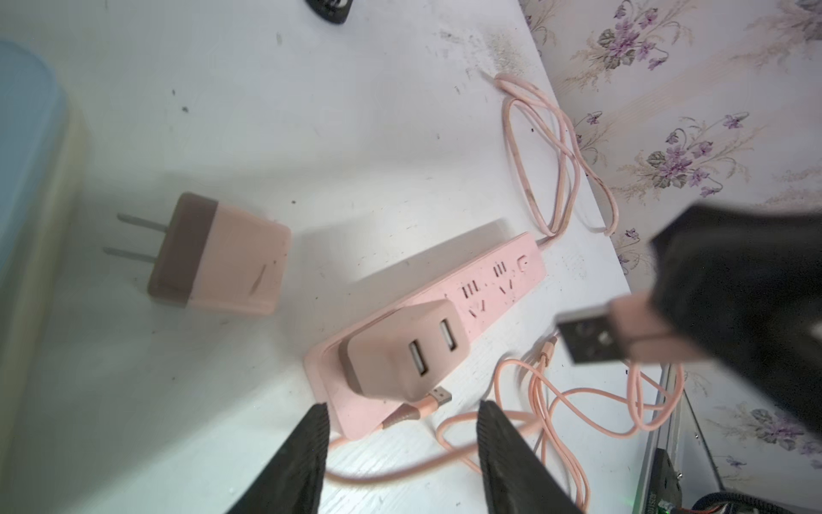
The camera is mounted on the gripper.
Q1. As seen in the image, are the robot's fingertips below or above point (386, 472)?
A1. Above.

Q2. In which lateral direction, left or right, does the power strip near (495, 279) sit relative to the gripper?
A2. Right.

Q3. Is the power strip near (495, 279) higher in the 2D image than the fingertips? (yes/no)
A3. Yes.

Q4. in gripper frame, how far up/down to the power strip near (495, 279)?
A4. 1.2 inches down.

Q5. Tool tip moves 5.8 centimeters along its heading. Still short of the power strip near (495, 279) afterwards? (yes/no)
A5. Yes.

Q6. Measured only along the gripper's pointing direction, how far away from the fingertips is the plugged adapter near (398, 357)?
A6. 0.6 inches.

